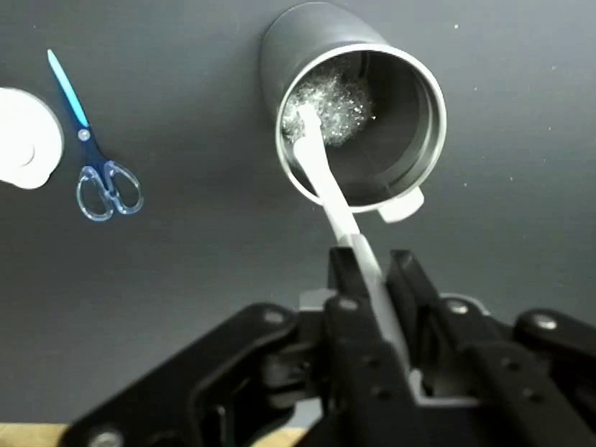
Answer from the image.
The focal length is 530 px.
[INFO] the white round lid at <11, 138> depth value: 0.463 m
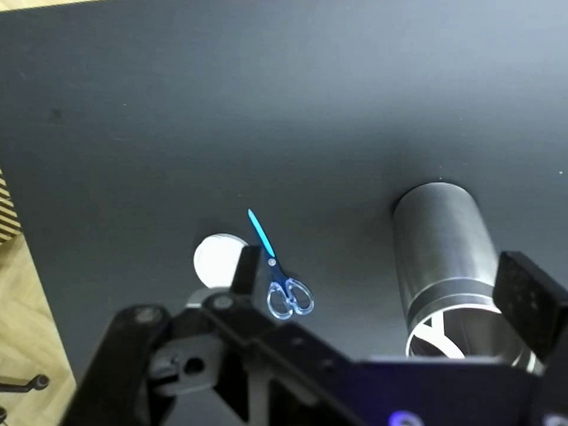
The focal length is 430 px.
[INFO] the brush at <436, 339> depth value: 0.327 m
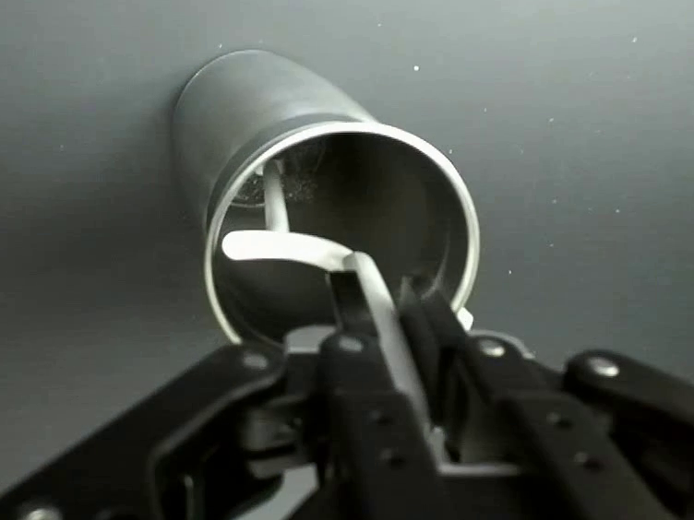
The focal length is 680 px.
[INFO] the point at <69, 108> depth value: 0.379 m
